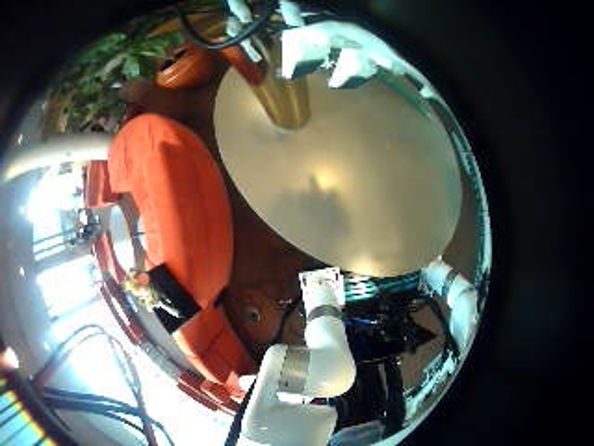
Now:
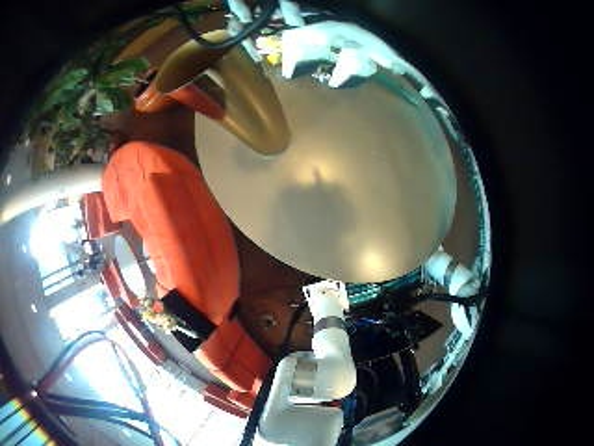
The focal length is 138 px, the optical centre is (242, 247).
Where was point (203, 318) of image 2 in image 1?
[188, 298]
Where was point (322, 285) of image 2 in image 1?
[318, 274]
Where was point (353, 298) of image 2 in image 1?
[349, 295]
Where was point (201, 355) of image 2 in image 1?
[180, 338]
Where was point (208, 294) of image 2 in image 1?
[197, 276]
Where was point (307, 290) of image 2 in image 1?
[303, 278]
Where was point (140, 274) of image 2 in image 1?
[131, 249]
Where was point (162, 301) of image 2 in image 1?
[148, 274]
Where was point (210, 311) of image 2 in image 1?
[197, 292]
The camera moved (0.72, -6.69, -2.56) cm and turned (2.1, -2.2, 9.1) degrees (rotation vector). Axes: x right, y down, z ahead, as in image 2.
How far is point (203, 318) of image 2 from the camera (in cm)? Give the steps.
Match in image 1: (188, 298)
Lens distortion: too large to triangulate
Depth: about 76.4 cm
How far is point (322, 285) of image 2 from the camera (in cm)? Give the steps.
Match in image 1: (318, 274)
Lens distortion: too large to triangulate
Depth: about 39.5 cm
